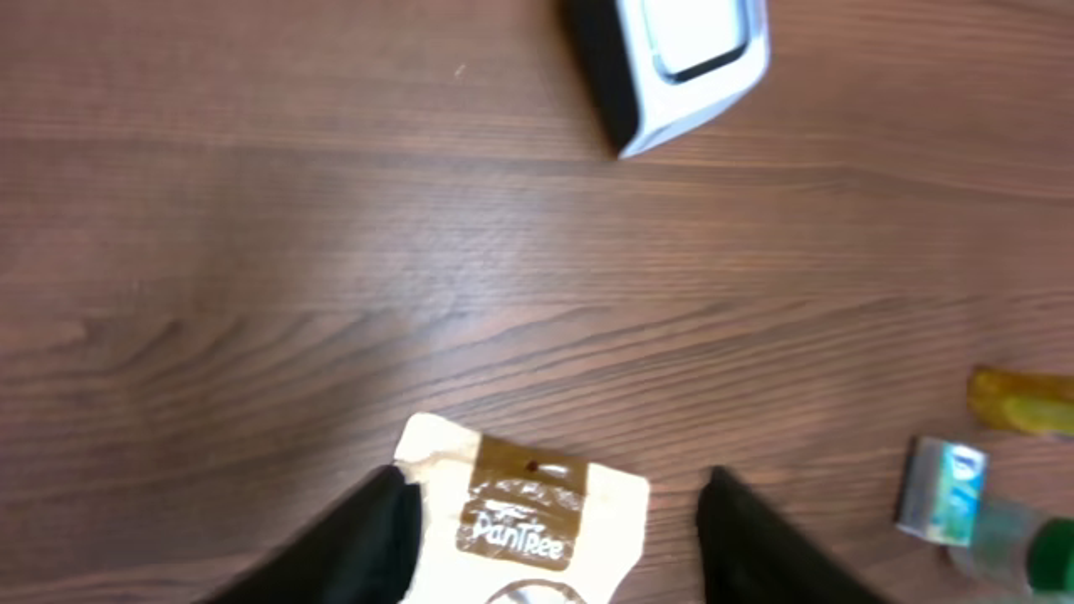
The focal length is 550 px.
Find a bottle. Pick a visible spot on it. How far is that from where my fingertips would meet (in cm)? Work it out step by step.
Where the fingertips would meet: pixel (533, 496), depth ≈ 9.5 cm
Bottle: pixel (1024, 403), depth ≈ 43.0 cm
Ahead = object depth - fingertip depth = 43.0 - 9.5 = 33.5 cm
Right of the fingertips ≈ 38.7 cm
Down from the fingertips ≈ 4.6 cm
Distance = sqrt(ahead^2 + right^2 + down^2) = sqrt(33.5^2 + 38.7^2 + 4.6^2) = 51.4 cm
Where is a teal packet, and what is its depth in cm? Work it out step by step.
Pixel: (945, 463)
Opposite edges: (930, 540), (952, 443)
Size in pixels = sqrt((952 - 930)^2 + (540 - 443)^2) = 99 px
True size ≈ 7.5 cm
Depth = focal length * true size / size in pixels = 550 * 7.5 / 99 = 41.7 cm
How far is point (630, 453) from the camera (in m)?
0.36
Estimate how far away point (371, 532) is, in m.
0.08
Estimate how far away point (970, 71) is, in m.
0.47
